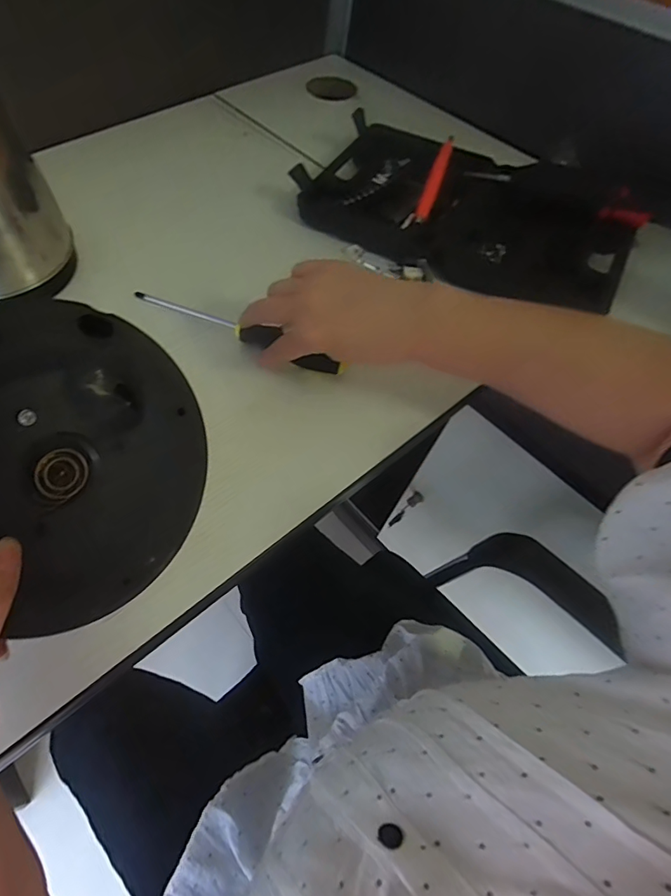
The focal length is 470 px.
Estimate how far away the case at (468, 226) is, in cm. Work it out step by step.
Endpoints: (294, 166), (628, 257)
Real size ≈ 39.0 cm
Size in pixels = √((628 - 294)² + (257 - 166)²) = 346 px
Depth = focal length × real size / size in pixels = 470 × 39.0 / 346 = 53.0 cm
